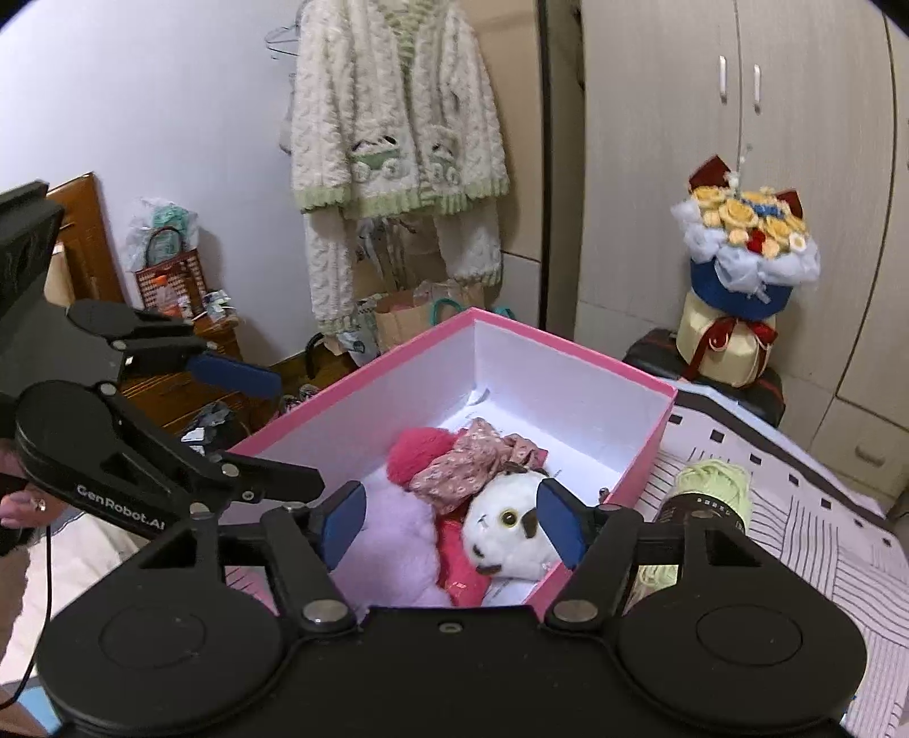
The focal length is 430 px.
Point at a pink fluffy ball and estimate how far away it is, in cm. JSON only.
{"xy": [418, 455], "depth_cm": 34.9}
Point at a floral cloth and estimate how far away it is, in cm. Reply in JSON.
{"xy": [478, 460], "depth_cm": 28.9}
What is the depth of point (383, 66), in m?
0.74
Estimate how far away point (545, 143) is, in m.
0.67
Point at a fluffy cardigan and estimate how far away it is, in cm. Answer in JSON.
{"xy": [398, 131], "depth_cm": 83.3}
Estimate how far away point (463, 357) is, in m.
0.41
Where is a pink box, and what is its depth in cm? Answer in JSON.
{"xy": [603, 364], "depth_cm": 31.8}
